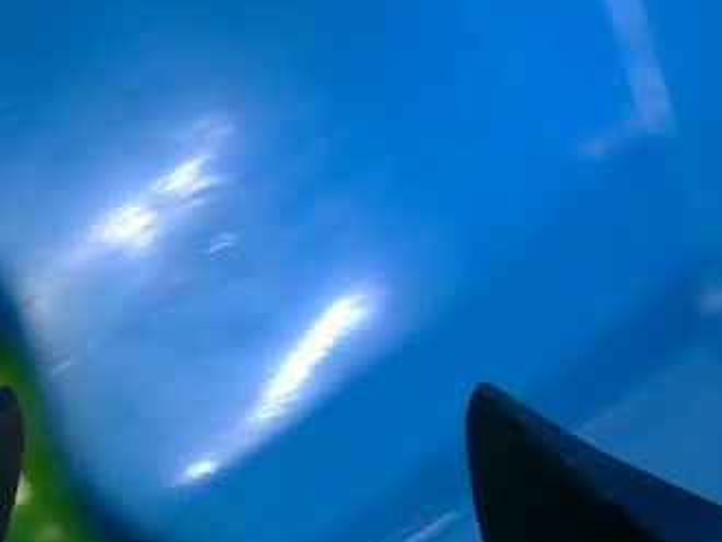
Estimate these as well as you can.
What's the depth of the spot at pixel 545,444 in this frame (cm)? roughly 11.6 centimetres
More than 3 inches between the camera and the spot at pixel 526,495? yes
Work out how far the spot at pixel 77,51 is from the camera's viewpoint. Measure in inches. roughly 7.2 inches
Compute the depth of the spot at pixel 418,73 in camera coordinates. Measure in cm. roughly 22.4 centimetres
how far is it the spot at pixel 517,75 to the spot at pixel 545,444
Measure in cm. roughly 14.2 centimetres
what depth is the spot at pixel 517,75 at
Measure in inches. roughly 9.3 inches
